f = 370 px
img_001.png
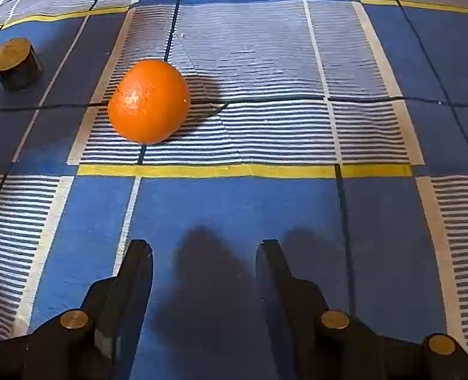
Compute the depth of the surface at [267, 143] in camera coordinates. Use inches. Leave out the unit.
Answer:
6.9
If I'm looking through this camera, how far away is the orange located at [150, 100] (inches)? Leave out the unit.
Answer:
6.1
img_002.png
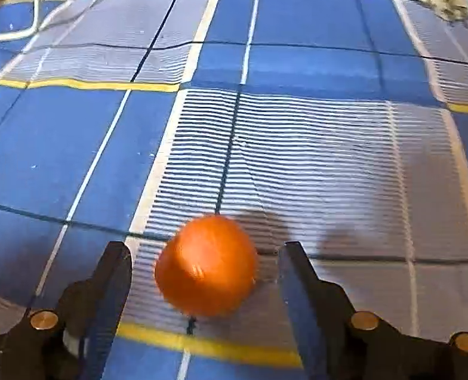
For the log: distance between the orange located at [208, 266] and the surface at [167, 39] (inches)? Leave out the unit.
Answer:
8.1
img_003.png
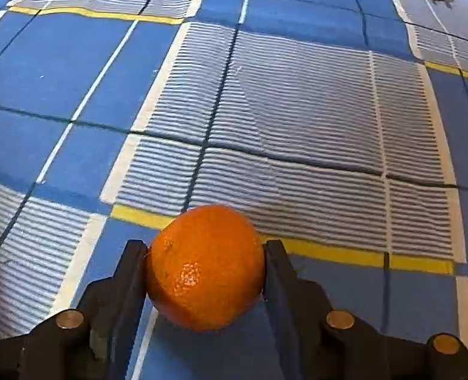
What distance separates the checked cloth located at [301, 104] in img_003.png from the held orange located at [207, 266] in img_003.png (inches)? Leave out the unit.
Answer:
5.2
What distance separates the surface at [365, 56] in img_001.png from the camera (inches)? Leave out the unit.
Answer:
8.1
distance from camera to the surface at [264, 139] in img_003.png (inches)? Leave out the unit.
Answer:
7.4
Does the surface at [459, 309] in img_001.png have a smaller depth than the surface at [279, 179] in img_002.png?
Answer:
yes
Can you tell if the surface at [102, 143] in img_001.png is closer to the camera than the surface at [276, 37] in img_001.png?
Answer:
yes
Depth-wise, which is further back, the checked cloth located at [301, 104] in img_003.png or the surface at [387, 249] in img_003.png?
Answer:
checked cloth located at [301, 104] in img_003.png
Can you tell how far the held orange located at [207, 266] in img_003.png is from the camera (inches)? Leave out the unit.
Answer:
4.0
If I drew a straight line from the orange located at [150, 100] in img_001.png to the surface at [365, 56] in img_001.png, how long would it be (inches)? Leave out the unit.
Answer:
5.3
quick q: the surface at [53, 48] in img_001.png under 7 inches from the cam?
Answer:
no
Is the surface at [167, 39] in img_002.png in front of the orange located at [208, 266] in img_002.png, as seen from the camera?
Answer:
no
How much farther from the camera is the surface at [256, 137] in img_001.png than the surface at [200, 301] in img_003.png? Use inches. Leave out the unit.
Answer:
3.1
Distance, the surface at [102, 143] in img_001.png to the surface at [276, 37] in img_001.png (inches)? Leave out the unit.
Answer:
5.0
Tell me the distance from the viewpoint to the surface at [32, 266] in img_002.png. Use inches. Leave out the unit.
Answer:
6.5
